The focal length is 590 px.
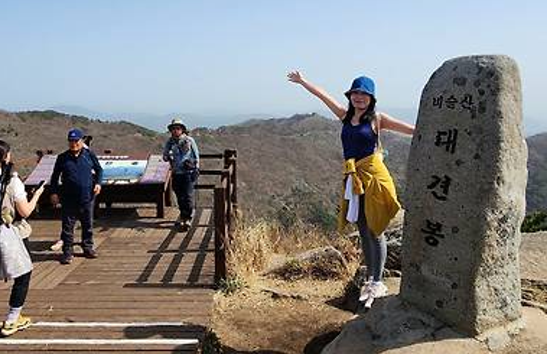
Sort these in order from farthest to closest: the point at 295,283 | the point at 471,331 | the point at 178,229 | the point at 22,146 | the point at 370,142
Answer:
the point at 22,146
the point at 178,229
the point at 295,283
the point at 370,142
the point at 471,331

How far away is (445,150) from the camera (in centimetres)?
418

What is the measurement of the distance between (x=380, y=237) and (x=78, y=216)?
3.77 m

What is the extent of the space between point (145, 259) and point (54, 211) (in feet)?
11.8

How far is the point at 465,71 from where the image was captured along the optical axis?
163 inches

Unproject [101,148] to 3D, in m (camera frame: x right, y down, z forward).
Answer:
(-10.72, -1.83, 36.39)

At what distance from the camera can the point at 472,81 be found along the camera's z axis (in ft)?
13.4

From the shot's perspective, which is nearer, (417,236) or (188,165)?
(417,236)

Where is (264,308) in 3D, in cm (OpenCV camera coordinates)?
(-10, 146, 657)

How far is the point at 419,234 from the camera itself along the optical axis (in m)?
4.36

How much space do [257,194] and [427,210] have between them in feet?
87.3

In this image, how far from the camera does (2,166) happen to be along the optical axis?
428cm

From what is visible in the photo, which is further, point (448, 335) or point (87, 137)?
point (87, 137)

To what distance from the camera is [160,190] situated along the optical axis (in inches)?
383

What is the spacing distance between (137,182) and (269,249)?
2.36 metres

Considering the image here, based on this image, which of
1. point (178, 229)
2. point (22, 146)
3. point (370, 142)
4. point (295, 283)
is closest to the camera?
point (370, 142)

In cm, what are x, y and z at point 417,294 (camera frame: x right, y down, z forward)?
(102, 84, 435)

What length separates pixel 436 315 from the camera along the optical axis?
423 cm

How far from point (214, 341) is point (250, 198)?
24.0 metres

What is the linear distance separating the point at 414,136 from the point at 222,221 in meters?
2.53

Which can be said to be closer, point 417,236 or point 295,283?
point 417,236

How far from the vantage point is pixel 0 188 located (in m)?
4.21

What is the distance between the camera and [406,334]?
414 cm
